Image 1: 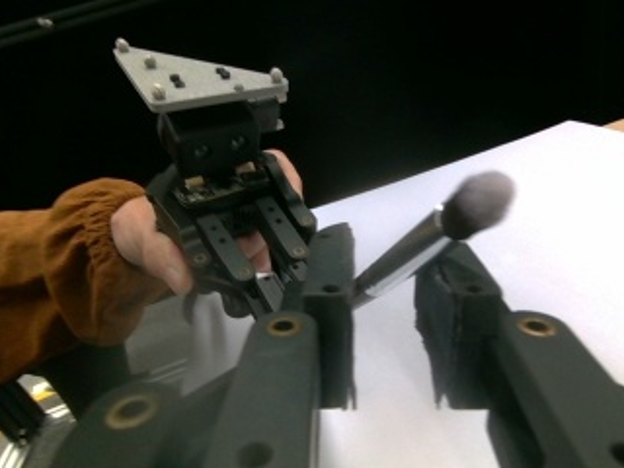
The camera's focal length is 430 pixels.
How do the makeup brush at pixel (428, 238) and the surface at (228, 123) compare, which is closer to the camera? The makeup brush at pixel (428, 238)
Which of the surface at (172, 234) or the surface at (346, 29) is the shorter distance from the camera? The surface at (172, 234)
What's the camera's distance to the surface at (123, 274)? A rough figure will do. 0.30 m
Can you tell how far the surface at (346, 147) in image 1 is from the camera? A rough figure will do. 0.82 m
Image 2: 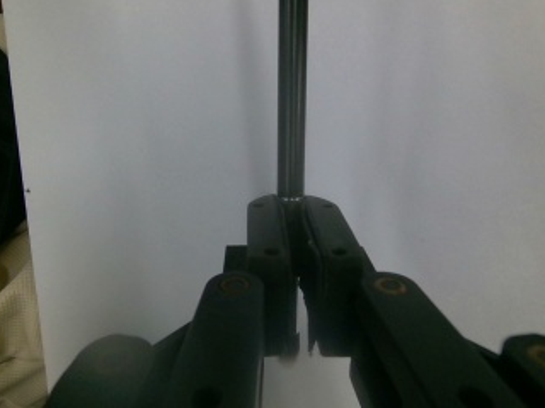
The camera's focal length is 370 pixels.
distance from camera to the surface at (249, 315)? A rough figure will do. 0.06 m
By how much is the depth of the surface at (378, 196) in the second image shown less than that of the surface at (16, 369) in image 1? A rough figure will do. 0.19 m
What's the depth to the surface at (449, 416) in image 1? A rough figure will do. 0.23 m
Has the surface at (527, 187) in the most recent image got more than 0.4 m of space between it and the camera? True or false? False
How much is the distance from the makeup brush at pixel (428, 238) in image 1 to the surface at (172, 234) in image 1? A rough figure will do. 0.16 m
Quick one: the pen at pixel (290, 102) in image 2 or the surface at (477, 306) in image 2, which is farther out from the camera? The surface at (477, 306) in image 2
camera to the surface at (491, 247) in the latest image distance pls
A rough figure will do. 0.16 m
